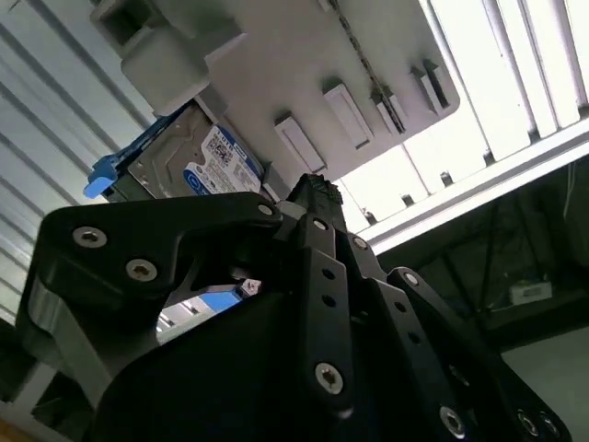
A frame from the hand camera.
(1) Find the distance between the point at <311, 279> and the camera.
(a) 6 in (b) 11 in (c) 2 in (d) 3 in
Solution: (d) 3 in
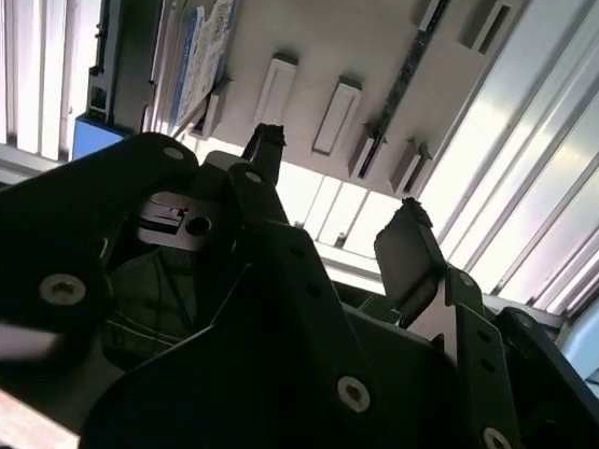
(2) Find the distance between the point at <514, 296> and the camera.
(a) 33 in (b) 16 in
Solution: (b) 16 in
